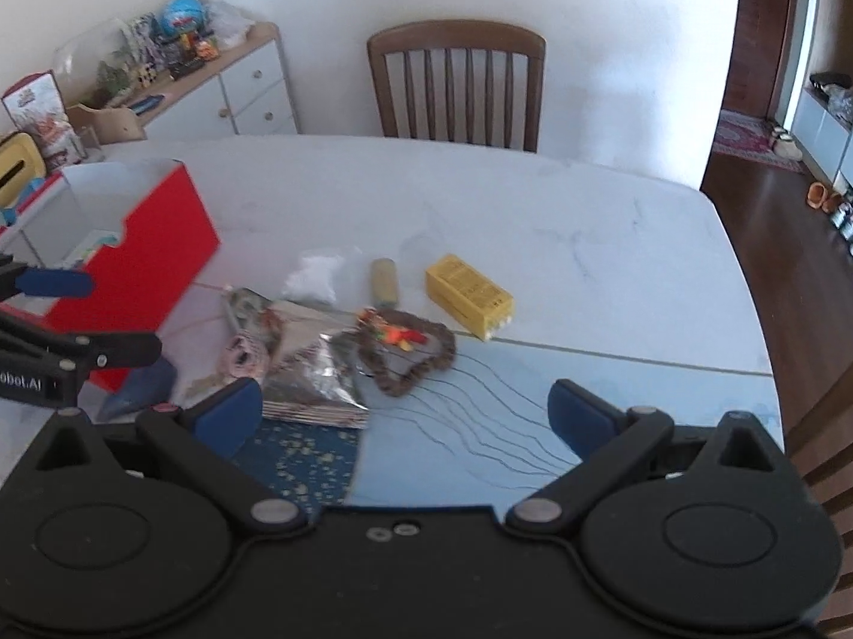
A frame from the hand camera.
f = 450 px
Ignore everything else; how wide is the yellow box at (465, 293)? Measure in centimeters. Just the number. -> 4.0
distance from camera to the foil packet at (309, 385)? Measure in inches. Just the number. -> 11.7
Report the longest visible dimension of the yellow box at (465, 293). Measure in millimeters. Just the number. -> 74
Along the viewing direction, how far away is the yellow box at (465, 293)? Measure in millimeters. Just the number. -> 337
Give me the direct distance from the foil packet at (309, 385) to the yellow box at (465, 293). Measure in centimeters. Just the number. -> 13.4
